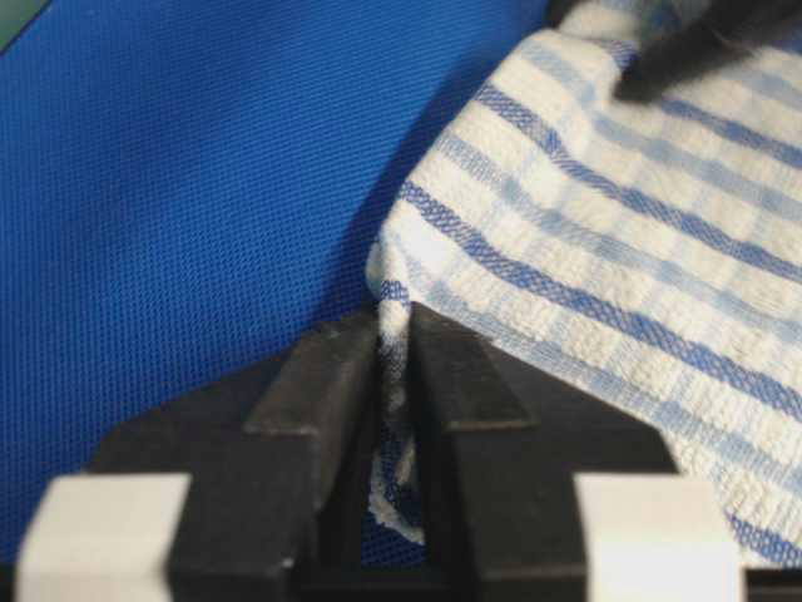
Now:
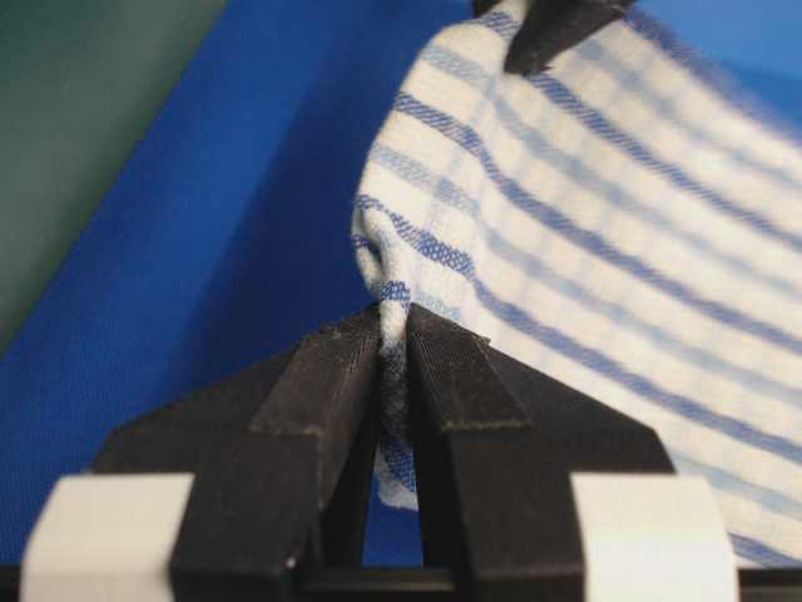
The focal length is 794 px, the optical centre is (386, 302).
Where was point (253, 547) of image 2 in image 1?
on the gripper
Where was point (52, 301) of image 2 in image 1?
out of view
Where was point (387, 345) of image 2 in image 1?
moved
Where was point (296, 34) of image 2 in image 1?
out of view
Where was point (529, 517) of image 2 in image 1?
on the gripper
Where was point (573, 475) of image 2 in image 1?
on the gripper
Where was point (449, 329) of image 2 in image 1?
on the gripper
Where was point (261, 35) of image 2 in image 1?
out of view
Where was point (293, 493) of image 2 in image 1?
on the gripper
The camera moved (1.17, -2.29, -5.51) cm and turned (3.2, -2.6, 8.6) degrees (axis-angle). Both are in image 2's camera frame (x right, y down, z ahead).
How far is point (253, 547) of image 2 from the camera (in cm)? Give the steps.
Same point in image 1: it moves with the camera, so can't triangulate
Depth by eye ≈ 6.9 cm
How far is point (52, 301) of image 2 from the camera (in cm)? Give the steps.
Same point in image 1: out of view, so can't triangulate
Depth by eye ≈ 24.9 cm
